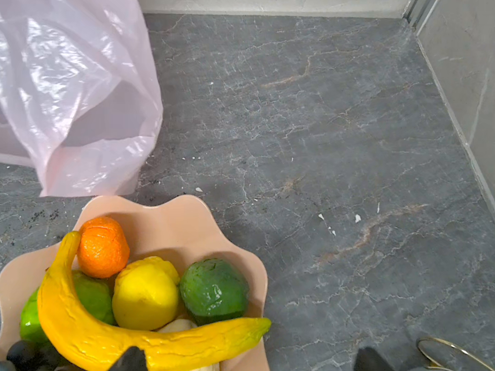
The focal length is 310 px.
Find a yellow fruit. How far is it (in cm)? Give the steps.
Position in the image: (147, 293)
Opposite edges: (114, 293), (178, 293)
Size in pixels = 178 - 114 = 64 px
Actual size ≈ 5.6 cm
Distance = focal length * actual size / size in pixels = 310 * 5.6 / 64 = 27.1 cm
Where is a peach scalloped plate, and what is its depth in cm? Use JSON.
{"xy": [172, 230], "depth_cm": 33.8}
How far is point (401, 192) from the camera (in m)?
0.42
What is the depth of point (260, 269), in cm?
29.3
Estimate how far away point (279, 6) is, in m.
0.59
